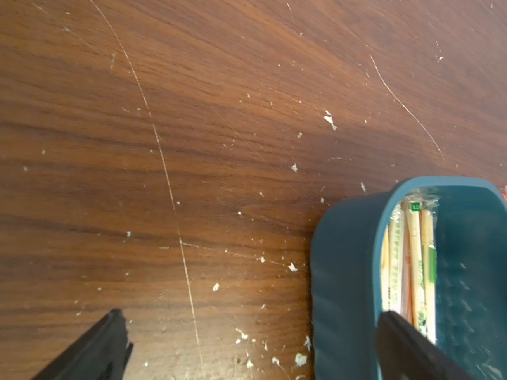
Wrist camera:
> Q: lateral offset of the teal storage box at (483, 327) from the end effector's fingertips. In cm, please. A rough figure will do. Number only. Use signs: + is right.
19
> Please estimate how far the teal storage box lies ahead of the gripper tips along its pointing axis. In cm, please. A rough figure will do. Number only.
7
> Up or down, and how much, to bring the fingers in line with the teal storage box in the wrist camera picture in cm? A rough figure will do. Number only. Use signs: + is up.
-12
